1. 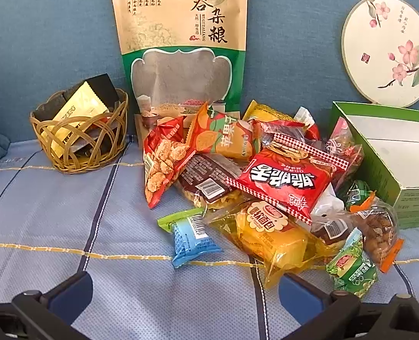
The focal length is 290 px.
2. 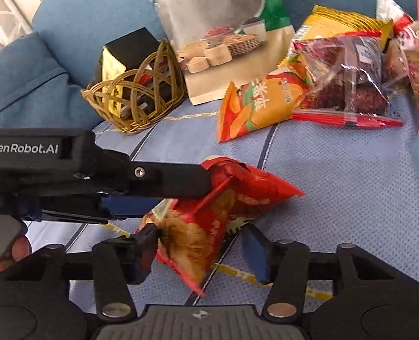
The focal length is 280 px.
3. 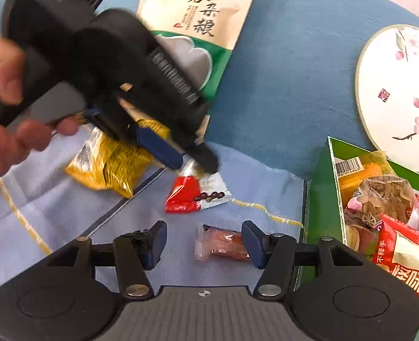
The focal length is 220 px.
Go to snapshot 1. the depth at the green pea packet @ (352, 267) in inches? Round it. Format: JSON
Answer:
{"value_in": 8}
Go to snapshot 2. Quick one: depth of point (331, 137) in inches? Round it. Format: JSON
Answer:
{"value_in": 7}
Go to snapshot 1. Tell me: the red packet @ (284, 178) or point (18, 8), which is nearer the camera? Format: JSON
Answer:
{"value": "red packet @ (284, 178)"}
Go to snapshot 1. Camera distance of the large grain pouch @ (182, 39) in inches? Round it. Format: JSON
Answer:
{"value_in": 14}
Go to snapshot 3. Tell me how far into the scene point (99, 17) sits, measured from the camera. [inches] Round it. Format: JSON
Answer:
{"value_in": 3}
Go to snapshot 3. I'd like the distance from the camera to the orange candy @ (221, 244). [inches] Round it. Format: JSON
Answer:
{"value_in": 7}
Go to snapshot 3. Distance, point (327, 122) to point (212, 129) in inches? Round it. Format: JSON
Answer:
{"value_in": 6}
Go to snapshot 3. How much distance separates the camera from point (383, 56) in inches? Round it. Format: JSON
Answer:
{"value_in": 8}
